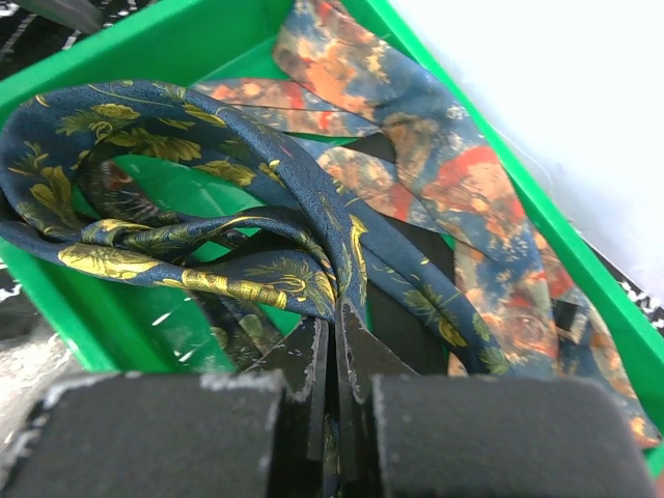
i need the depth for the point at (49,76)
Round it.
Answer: 20 cm
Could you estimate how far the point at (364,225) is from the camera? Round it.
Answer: 25 cm
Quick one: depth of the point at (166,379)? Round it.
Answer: 3 cm
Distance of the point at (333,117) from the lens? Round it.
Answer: 27 cm
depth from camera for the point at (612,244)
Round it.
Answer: 29 cm
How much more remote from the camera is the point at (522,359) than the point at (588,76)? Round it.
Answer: 4 cm
